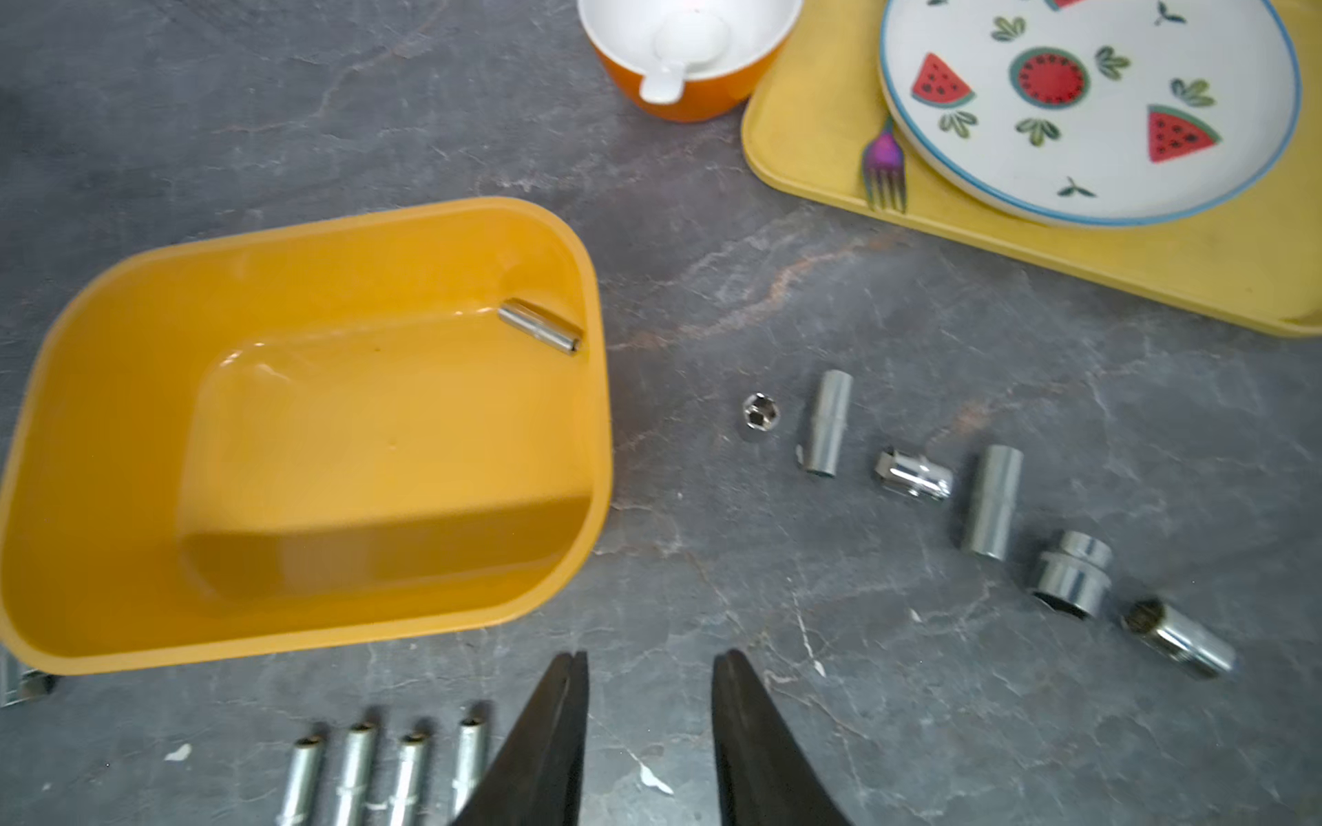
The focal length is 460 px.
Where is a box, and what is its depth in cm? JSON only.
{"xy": [400, 441], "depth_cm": 24.3}
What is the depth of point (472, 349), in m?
0.25
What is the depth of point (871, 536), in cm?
21.8
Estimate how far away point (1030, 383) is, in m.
0.23
